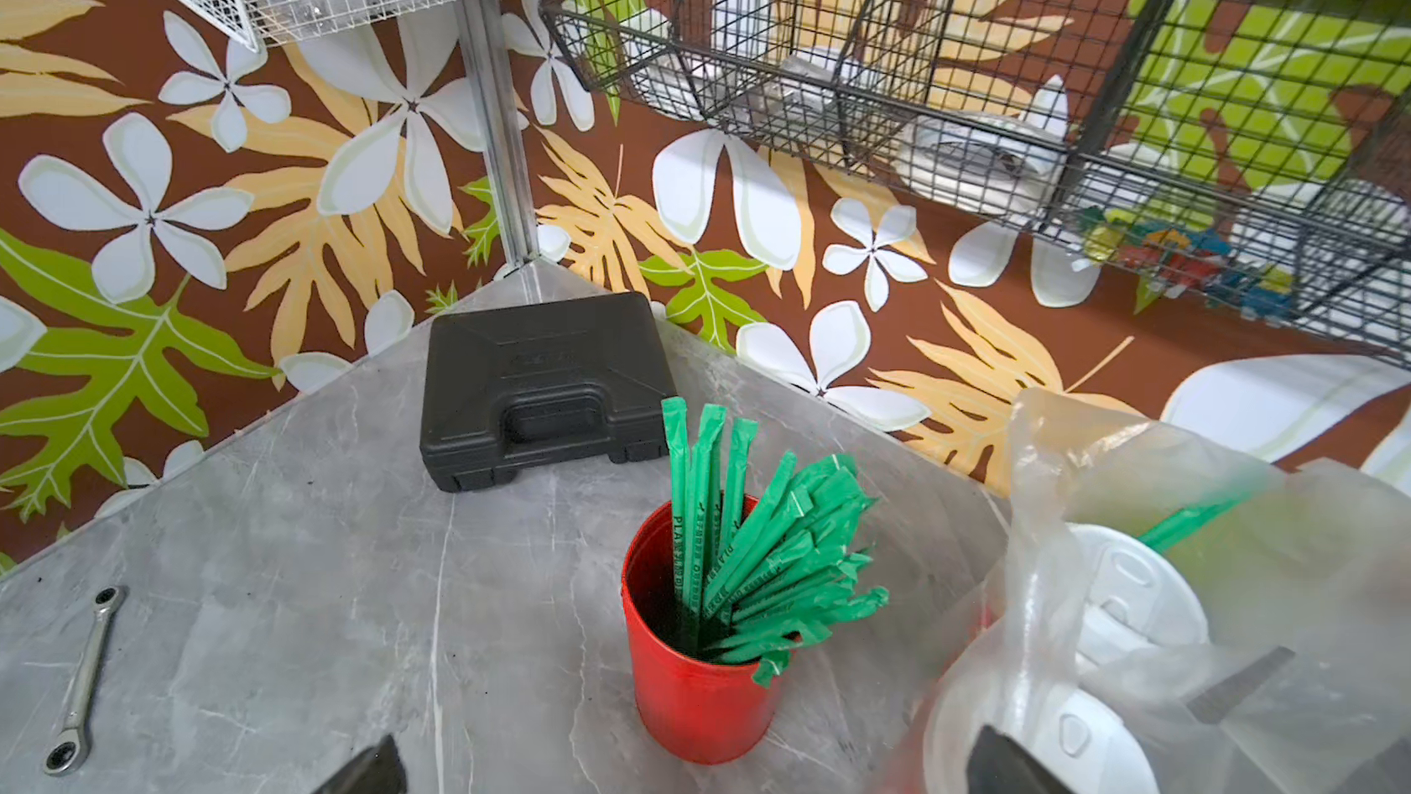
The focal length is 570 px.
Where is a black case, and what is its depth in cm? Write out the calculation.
Location: (549, 384)
Edge pixels: (422, 405), (670, 377)
Apparent size = sqrt((670 - 422)^2 + (405 - 377)^2) = 250 px
Physical size ≈ 22.6 cm
Depth = focal length * physical size / apparent size = 570 * 22.6 / 250 = 51.5 cm
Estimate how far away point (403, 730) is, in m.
0.40
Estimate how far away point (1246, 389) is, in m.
0.39
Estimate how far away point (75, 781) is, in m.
0.38
